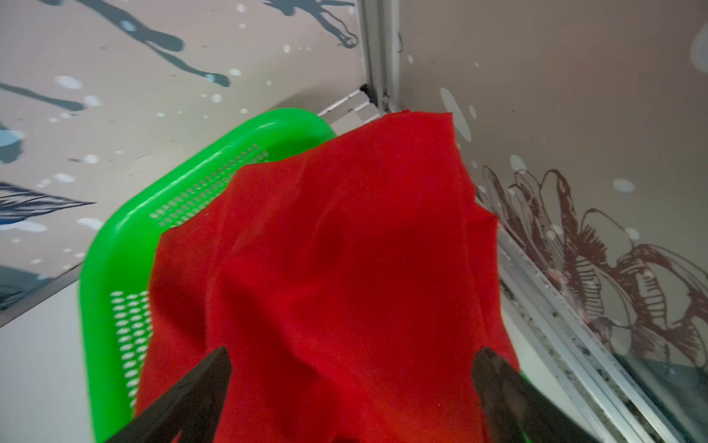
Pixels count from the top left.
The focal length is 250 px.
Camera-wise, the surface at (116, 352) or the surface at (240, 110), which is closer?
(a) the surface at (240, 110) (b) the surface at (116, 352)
b
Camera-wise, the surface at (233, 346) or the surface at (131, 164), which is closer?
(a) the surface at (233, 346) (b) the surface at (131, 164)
a
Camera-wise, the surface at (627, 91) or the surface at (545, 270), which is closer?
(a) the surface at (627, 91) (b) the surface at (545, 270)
a
